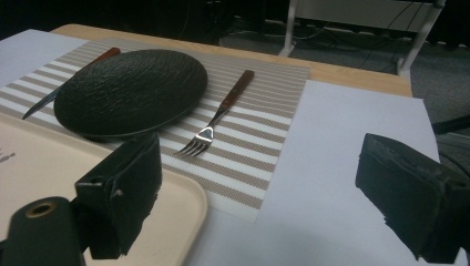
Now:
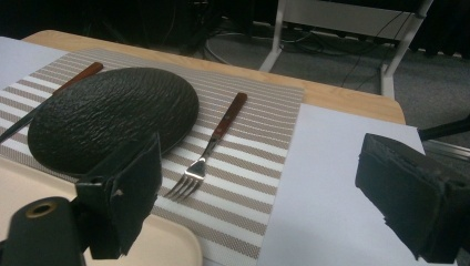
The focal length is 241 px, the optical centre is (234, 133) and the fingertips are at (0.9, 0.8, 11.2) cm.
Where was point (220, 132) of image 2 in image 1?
[227, 103]
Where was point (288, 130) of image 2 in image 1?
[293, 102]
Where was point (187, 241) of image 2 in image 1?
[195, 192]
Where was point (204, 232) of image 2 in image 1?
[210, 185]
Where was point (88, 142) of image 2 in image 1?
[106, 112]
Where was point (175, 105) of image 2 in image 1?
[186, 81]
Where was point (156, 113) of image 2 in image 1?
[168, 88]
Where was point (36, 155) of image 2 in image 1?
[61, 121]
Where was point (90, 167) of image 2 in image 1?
[107, 131]
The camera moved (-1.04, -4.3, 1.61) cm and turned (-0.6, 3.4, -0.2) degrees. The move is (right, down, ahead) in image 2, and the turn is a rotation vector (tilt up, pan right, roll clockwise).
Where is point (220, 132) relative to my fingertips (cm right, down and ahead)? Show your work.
Same point in image 1: (227, 103)
Lens distortion: small
Without the rotation = (227, 103) rotated by (0.6, -3.4, 0.2) degrees = (213, 100)
Parallax in y = 100 − 132 = -32 px
Pixels from centre = 100 − 133 = -33 px
Depth = (focal length × move down − pixels from centre × move ahead) / parallax = (241 × (-4.3) − (-33) × 1.61) / (-32) = (-1036.3 − (-53.13)) / (-32) = -983.17 / (-32) = 30.7 cm
Right of the camera = (x − centre x) × depth / focal length = (220 − 234) × 30.7 / 241 = -1.8 cm
Down from the camera = (y − centre y) × depth / focal length = (132 − 133) × 30.7 / 241 = -0.1 cm
Offset = (right, down, depth) − fingertips = (-1.8, -0.1, 30.7) − (0.9, 0.8, 11.2) = (-2.7, -0.9, 19.5) cm
Is that point where the fingertips would close? no
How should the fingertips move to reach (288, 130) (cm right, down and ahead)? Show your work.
Same point in image 1: (293, 102)
Lens distortion: small
Without the rotation = (293, 102) rotated by (0.6, -3.4, 0.2) degrees = (278, 100)
Parallax in y = 100 − 130 = -30 px
Pixels from centre = 100 − 133 = -33 px
Depth = (focal length × move down − pixels from centre × move ahead) / parallax = (241 × (-4.3) − (-33) × 1.61) / (-30) = (-1036.3 − (-53.13)) / (-30) = -983.17 / (-30) = 32.8 cm
Right of the camera ≈ 7.5 cm
Down from the camera ≈ -0.5 cm
Offset = (right, down, depth) − fingertips = (7.5, -0.5, 32.8) − (0.9, 0.8, 11.2) = (6.6, -1.3, 21.6) cm
Is that point where the fingertips would close? no
